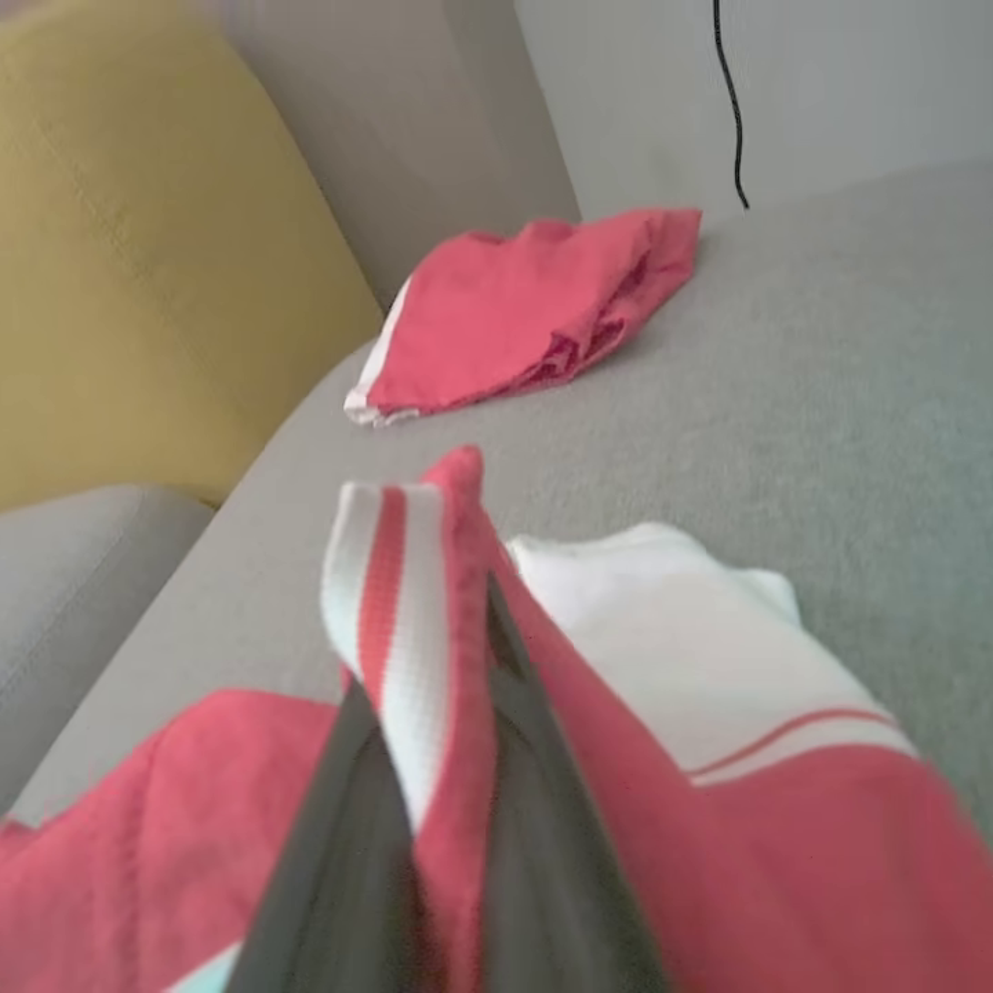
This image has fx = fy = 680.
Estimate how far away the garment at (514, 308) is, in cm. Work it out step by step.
Actual span ≈ 17.7 cm
Edge pixels: (377, 340), (691, 267)
Span in pixels = √((691 − 377)² + (340 − 267)²) = 322 px
Depth = focal length × actual span / span in pixels = 680 × 17.7 / 322 = 37.4 cm
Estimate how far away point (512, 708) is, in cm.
7.4
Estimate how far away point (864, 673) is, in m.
0.160
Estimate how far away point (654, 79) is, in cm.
76.6
